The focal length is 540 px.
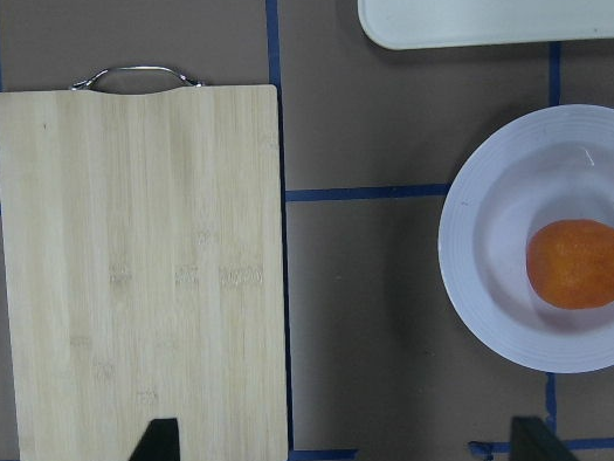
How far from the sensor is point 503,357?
1.510ft

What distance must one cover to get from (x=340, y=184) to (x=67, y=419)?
1.060 feet

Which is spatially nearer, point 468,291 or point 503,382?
point 468,291

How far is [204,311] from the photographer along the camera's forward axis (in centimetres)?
47.6

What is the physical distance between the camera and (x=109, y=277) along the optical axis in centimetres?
47.2

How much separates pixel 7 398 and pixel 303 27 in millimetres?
423

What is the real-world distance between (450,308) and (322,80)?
230 millimetres

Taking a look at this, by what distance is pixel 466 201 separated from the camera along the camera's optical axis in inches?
17.72

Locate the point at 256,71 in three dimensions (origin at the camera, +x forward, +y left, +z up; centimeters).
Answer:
(46.5, 4.3, 13.6)

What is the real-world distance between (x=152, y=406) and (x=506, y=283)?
1.086 feet

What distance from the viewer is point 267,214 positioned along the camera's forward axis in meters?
0.470

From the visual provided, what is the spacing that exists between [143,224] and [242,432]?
0.675 feet

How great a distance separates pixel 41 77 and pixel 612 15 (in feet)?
1.605

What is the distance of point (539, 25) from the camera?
0.464m

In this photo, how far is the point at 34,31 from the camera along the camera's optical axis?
0.460 metres

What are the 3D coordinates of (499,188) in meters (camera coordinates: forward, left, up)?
(0.458, -0.162, 0.035)

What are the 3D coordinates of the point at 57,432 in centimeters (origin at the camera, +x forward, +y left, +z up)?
(48.2, 22.5, -18.2)

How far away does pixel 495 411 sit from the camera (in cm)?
49.4

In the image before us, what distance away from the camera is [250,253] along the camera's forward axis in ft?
1.551

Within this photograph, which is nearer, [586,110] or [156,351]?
[586,110]

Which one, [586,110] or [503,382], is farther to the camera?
[503,382]
